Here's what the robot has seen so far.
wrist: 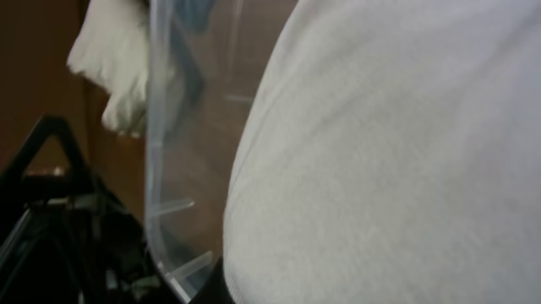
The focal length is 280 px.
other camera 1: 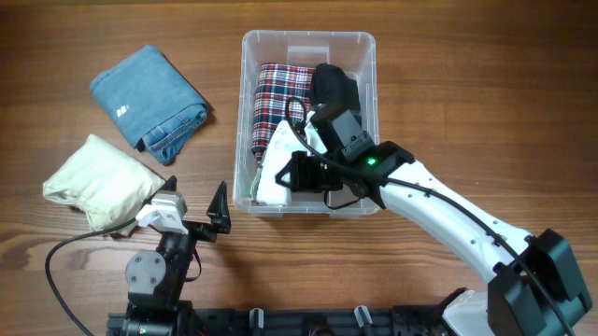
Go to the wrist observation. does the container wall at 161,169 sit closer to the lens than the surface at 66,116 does Yes.
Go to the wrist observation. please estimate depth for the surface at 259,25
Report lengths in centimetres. 23.2
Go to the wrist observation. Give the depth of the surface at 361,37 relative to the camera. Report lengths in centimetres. 10.8
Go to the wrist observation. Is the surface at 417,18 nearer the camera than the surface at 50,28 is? Yes.
